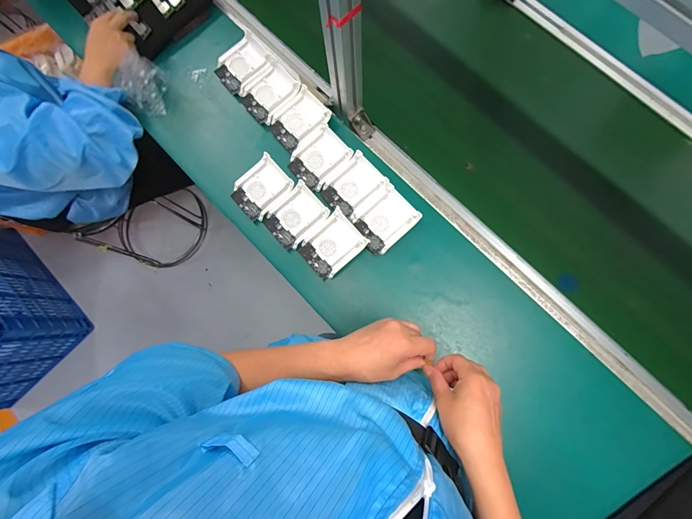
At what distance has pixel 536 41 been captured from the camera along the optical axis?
75.0 cm

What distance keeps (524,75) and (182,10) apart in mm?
775

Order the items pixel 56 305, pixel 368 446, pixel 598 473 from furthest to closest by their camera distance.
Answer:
pixel 56 305, pixel 598 473, pixel 368 446

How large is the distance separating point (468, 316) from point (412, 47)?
600 millimetres

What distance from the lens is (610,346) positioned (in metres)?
0.638

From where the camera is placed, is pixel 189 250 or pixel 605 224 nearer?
pixel 605 224

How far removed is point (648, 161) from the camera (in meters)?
0.754

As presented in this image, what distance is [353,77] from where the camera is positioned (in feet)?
1.953

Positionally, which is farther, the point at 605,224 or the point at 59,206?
the point at 59,206

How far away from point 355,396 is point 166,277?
4.688ft

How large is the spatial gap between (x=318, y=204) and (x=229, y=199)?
18.6 centimetres

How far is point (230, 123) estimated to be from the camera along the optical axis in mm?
747

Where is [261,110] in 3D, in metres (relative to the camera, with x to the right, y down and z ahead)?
(-0.177, -0.311, 0.730)

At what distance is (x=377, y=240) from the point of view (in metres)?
0.664

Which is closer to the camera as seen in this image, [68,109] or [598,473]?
[598,473]

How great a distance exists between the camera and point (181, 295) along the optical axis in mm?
1508

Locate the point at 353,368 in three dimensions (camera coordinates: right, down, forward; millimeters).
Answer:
(9, 127, 408)

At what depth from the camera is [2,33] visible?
5.603ft

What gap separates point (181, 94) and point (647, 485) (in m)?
1.169

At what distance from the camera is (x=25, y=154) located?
25.51 inches

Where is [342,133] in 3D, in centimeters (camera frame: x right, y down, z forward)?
(-0.8, -25.7, 71.4)

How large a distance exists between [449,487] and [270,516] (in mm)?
188

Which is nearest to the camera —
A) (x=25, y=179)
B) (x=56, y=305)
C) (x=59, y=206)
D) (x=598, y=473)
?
(x=598, y=473)
